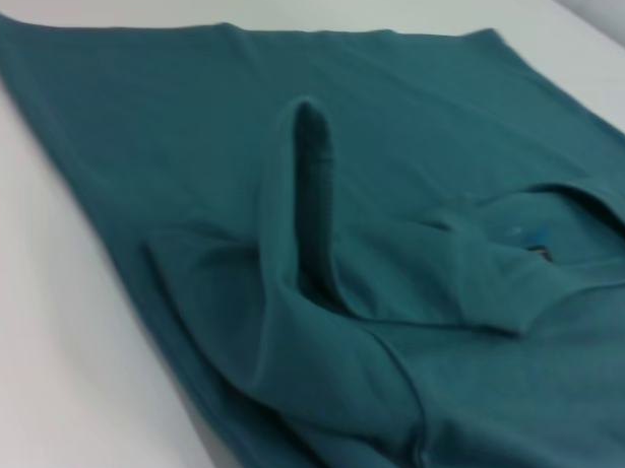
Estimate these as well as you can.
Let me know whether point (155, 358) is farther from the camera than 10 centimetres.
Yes
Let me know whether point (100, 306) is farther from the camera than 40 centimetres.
No
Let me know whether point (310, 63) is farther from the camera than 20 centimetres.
Yes
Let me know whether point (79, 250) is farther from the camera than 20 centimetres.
Yes
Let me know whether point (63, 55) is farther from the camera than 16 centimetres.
Yes
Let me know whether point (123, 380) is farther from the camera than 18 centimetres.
Yes
